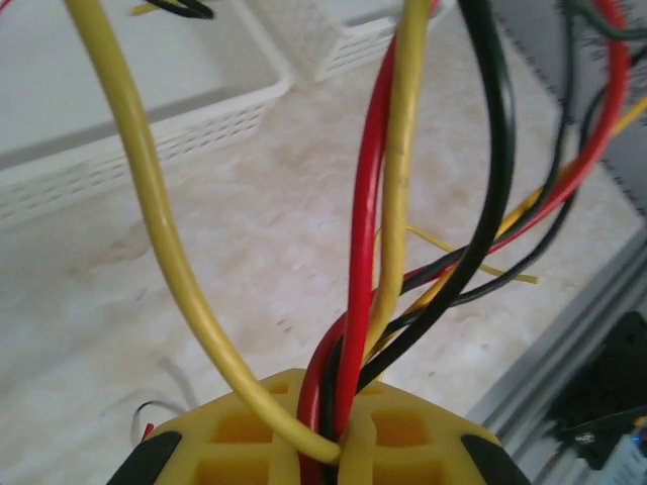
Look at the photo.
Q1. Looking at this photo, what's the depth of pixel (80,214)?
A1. Approximately 30.1 cm

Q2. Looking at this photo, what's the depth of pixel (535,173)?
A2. Approximately 50.6 cm

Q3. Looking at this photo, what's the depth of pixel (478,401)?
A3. Approximately 36.8 cm

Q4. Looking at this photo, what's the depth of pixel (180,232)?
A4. Approximately 32.4 cm

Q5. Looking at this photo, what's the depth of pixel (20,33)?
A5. Approximately 32.7 cm

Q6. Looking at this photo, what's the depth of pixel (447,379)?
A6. Approximately 36.6 cm

